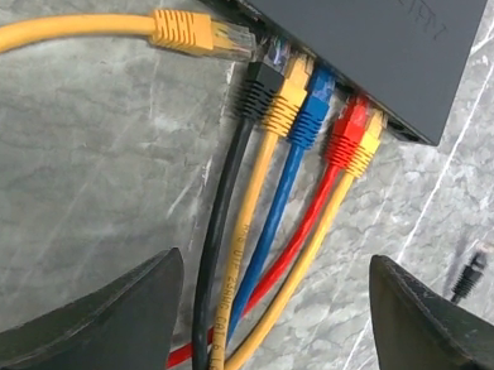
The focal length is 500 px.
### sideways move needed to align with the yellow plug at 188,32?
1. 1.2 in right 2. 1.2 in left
2.

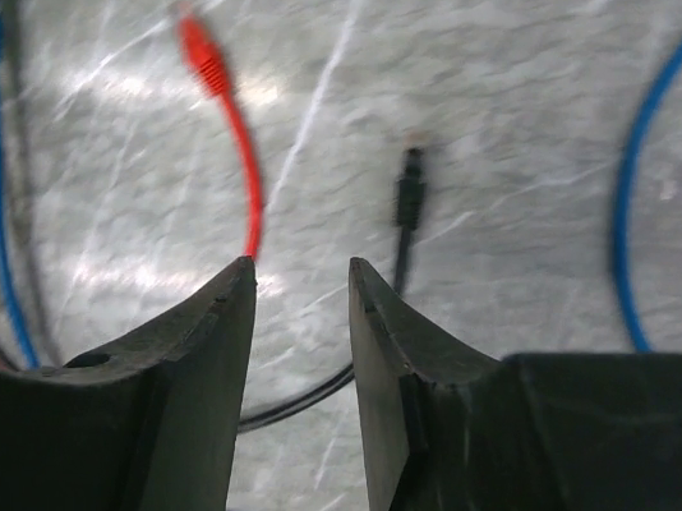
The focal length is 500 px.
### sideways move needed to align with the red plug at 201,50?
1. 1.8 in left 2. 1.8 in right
1.

